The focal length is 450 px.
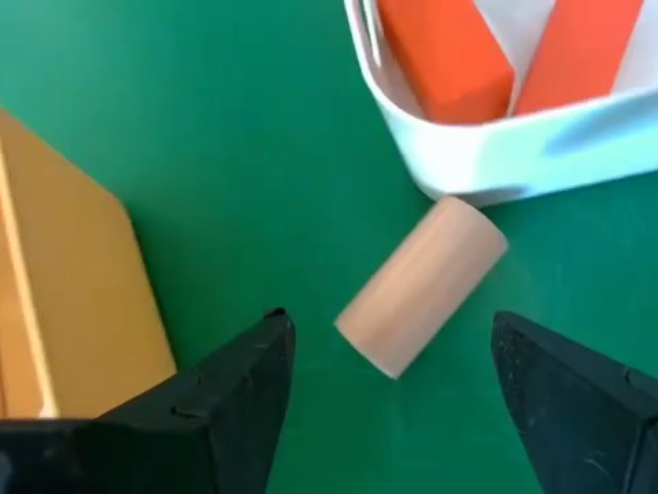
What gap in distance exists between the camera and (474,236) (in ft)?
0.520

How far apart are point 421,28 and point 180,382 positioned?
15.8 cm

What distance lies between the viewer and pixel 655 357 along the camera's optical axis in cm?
16.4

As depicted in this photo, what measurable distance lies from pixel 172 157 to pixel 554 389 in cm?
22.1

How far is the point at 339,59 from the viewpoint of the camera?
232 millimetres

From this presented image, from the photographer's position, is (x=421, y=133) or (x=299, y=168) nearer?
(x=421, y=133)

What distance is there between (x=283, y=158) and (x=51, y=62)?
6.65 inches

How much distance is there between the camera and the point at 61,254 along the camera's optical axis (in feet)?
0.489

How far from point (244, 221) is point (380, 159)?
7.4 cm

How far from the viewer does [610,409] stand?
2.44 inches

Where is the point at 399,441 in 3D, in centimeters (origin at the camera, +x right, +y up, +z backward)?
(3.0, -8.1, -18.4)

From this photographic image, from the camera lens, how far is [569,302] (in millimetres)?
176

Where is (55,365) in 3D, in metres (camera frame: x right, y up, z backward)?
(-0.073, -0.032, -0.122)

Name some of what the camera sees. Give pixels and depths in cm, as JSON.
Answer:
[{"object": "tan wooden cylinder", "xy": [421, 286], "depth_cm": 15.9}]

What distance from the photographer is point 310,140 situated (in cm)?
22.7

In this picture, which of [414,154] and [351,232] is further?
[351,232]

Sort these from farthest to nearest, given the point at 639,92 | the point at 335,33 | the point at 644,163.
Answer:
1. the point at 335,33
2. the point at 644,163
3. the point at 639,92

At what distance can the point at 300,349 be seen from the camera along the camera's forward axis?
202mm
